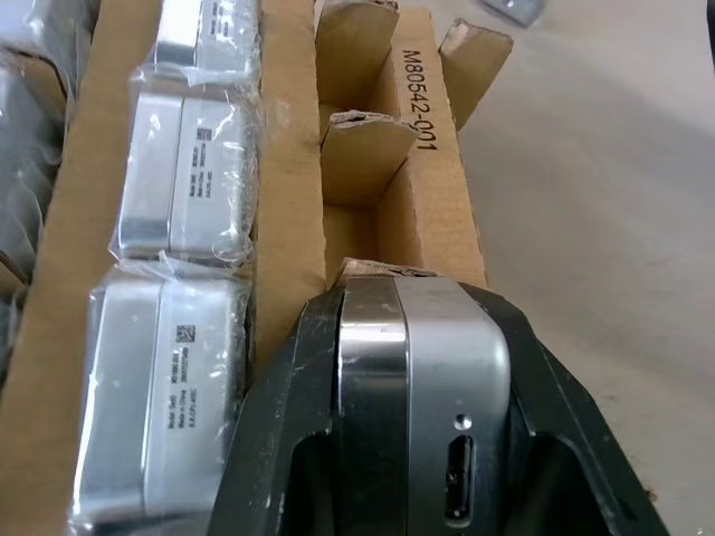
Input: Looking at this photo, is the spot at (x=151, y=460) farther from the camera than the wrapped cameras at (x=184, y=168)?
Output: No
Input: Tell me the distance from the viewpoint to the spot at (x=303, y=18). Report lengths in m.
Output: 0.132 meters
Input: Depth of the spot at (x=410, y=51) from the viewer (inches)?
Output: 5.4 inches
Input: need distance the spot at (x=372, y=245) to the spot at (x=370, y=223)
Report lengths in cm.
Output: 0.7 centimeters
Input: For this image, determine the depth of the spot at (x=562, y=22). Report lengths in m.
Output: 0.247 meters
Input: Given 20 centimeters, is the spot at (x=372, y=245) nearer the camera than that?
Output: Yes
